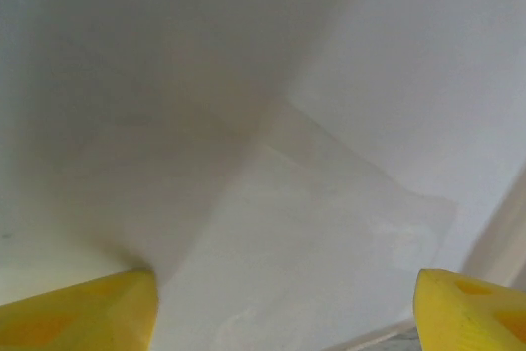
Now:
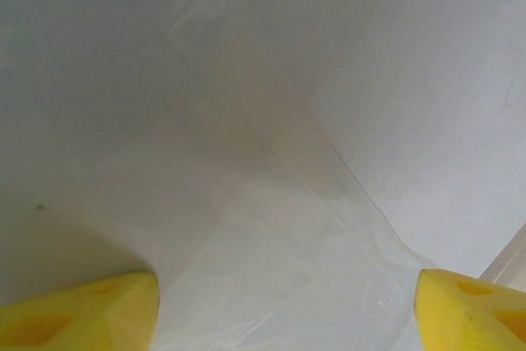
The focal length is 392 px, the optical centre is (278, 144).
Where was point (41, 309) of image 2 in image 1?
on the gripper
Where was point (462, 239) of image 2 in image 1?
[203, 280]
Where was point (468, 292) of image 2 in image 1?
on the gripper
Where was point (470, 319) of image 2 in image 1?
on the gripper
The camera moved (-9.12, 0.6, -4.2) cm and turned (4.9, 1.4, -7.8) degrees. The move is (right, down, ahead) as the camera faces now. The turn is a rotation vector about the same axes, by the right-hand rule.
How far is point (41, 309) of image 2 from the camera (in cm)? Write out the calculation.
In image 1: it moves with the camera, so can't triangulate
Depth ≈ 7.1 cm
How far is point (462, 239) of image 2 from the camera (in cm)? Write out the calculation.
In image 1: (203, 280)
Lens distortion: small
With the camera's turn undone = (203, 280) rotated by (-4.9, -1.4, 7.8) degrees = (170, 307)
Parallax in x = 170 − 462 = -292 px
Pixels from centre = 170 − 278 = -108 px
Depth = (focal length × move right − pixels from centre × move ahead) / parallax = (392 × (-9.12) − (-108) × (-4.2)) / (-292) = (-3575.04 − 453.6) / (-292) = -4028.64 / (-292) = 13.8 cm
